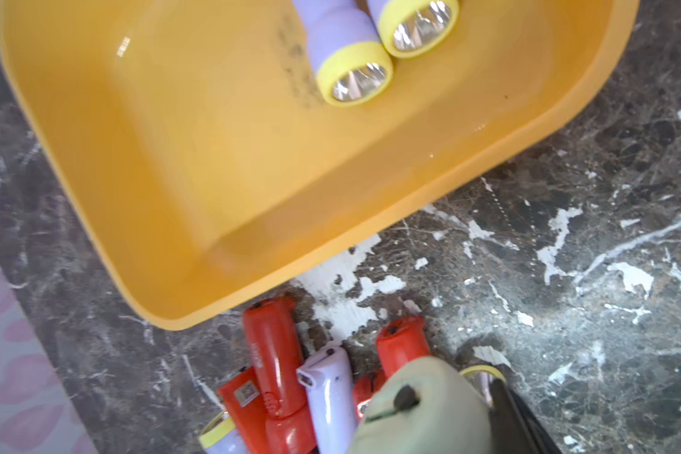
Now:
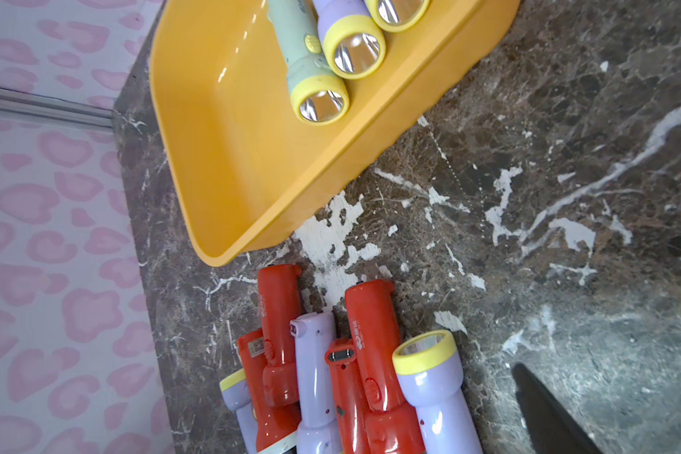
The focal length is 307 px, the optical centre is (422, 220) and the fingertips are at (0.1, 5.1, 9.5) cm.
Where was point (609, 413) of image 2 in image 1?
[648, 428]
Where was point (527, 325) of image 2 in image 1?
[577, 359]
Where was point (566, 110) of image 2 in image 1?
[636, 155]
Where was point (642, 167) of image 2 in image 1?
out of view
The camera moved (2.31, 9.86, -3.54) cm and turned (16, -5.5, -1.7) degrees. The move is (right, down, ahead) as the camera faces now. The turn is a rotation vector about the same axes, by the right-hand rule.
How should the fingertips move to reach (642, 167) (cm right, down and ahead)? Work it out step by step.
In image 1: out of view, so can't triangulate
Depth by eye ≈ 16.3 cm
Right of the camera ≈ 11.7 cm
Down from the camera ≈ -2.6 cm
Offset = (right, down, depth) − fingertips = (11.7, -2.6, 16.3) − (0.1, 5.1, 9.5) = (11.6, -7.7, 6.8) cm
Would closing now pinch that exact spot? no
